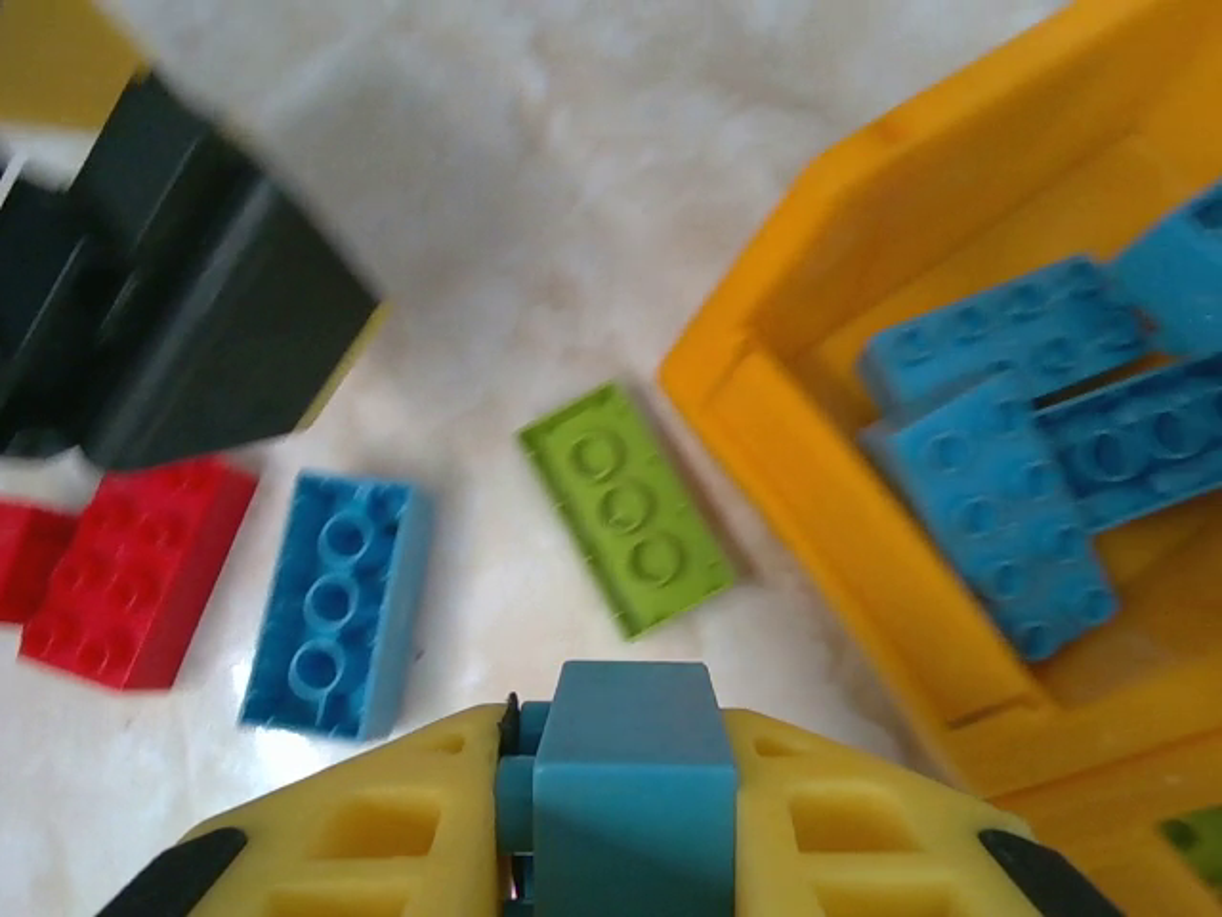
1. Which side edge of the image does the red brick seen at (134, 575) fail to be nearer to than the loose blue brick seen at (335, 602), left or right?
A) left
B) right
B
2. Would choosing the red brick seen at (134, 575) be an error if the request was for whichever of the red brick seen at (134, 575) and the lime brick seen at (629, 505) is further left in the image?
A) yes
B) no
B
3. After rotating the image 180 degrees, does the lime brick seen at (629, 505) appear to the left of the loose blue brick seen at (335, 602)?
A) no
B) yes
B
